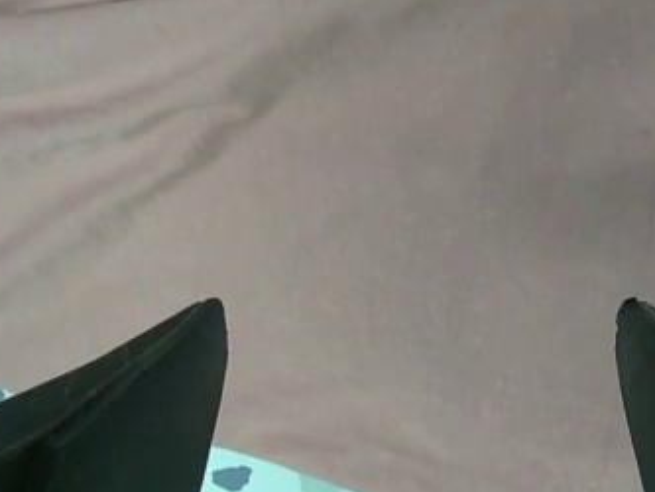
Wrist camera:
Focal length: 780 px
How much lateral travel brings the tool tip in line with the cloth seen at (386, 46)? Tell me briefly.
Around 0.010m to the left.

Give the along-axis distance from the fingertip plane to the cloth seen at (386, 46). Tell me briefly.
About 0.094m along the axis.

